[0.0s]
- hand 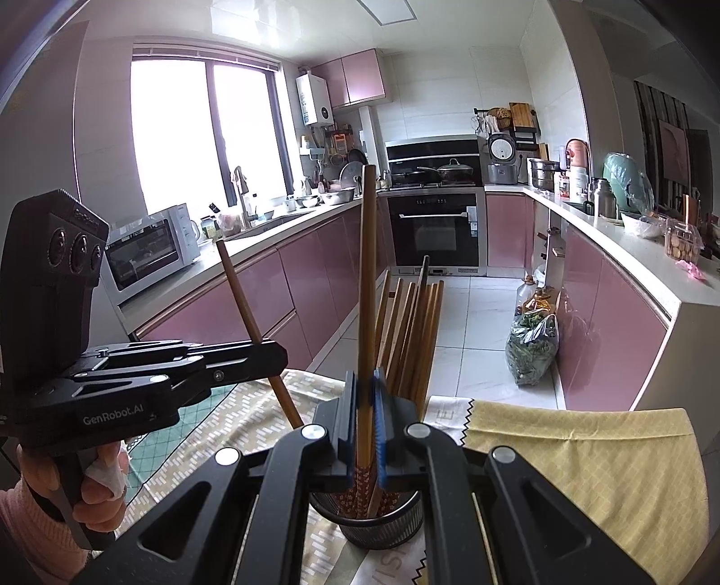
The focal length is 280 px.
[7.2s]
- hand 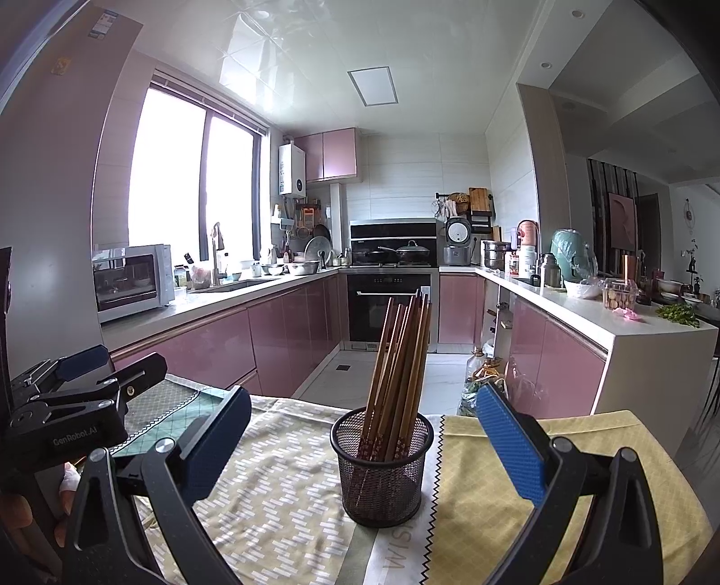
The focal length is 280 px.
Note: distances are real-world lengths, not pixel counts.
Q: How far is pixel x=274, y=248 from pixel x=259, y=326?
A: roughly 50.4 inches
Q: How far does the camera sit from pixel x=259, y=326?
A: roughly 52.4 inches
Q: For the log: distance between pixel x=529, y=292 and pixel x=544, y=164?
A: roughly 42.9 inches
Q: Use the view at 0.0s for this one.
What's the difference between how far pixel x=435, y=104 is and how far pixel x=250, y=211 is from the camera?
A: roughly 19.6 inches
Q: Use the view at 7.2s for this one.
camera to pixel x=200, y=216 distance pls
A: roughly 64.7 inches
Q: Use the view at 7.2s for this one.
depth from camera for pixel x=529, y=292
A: roughly 39.1 inches
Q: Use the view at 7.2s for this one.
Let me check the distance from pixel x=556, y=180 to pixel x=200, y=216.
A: roughly 97.4 inches
